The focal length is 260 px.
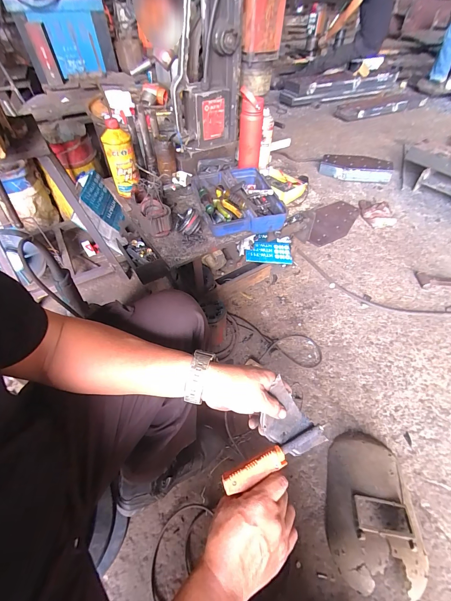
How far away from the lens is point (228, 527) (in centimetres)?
30.5

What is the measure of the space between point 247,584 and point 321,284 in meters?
0.972

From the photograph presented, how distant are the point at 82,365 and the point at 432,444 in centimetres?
90.0

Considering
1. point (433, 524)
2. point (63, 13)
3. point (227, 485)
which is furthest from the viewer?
point (63, 13)

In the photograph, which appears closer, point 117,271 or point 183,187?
point 183,187

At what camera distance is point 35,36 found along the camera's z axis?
1363mm

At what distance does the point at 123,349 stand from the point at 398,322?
1000mm

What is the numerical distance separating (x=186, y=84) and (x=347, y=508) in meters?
1.240

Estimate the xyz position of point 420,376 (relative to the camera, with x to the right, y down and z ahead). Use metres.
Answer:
(0.631, 0.246, 0.847)

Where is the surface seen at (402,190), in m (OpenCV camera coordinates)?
(1.071, -0.667, 1.602)

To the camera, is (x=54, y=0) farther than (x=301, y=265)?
Yes

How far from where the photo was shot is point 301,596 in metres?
0.531

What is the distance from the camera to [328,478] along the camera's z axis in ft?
2.180

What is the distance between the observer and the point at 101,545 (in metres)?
0.514

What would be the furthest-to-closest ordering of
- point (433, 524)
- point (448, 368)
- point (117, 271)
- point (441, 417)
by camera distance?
point (117, 271)
point (448, 368)
point (441, 417)
point (433, 524)

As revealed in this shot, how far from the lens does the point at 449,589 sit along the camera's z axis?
1.782ft

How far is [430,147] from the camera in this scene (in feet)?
5.194

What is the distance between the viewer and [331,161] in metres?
1.725

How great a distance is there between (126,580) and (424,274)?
54.56 inches

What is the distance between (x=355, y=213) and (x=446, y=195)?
2.055 ft

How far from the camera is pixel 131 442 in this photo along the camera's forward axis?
1.417 ft

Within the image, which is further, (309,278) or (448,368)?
(309,278)

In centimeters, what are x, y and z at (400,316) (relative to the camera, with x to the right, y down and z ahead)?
(66.3, 6.1, 99.5)
